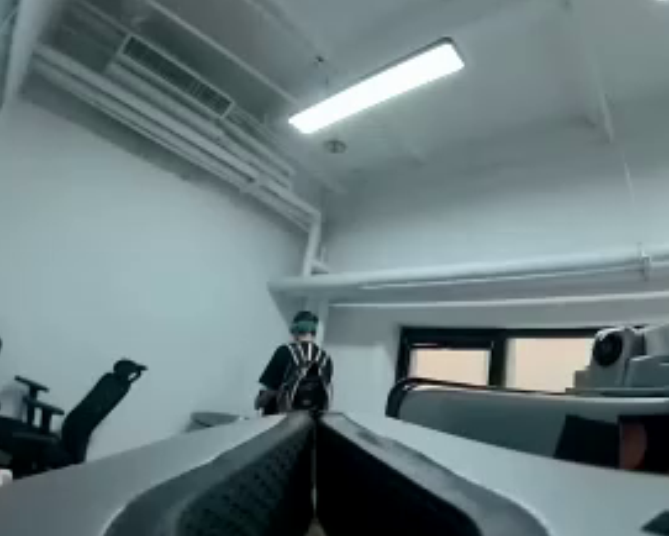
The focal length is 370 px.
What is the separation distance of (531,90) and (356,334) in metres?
2.72

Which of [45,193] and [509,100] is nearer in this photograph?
[45,193]

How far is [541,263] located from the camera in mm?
2104

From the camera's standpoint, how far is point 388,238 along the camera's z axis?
358.7 cm

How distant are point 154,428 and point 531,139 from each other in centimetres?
413.6

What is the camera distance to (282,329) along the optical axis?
4066 mm

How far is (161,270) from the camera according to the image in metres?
3.03

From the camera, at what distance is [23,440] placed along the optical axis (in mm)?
1419

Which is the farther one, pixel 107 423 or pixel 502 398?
pixel 107 423

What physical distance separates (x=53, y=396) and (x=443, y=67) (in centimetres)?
343.9

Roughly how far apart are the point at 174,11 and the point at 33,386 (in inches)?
118.04

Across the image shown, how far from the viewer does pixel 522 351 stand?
2891mm

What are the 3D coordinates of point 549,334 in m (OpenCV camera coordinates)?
(1.696, 0.548, 2.736)

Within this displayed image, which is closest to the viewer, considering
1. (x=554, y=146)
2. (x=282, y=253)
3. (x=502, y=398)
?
(x=502, y=398)

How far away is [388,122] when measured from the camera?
3072 mm

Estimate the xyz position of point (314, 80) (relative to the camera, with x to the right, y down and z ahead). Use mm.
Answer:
(-155, -1587, 2883)

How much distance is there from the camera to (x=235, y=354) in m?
3.58

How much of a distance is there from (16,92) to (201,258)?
82.63 inches

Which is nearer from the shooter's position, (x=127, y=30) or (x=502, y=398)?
(x=502, y=398)

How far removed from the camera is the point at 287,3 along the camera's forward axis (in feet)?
7.31

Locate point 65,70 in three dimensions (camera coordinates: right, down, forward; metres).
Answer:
(-1.892, -1.366, 2.004)

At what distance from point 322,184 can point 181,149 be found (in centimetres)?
171.7

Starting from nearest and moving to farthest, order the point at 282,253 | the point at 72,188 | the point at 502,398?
the point at 502,398
the point at 72,188
the point at 282,253
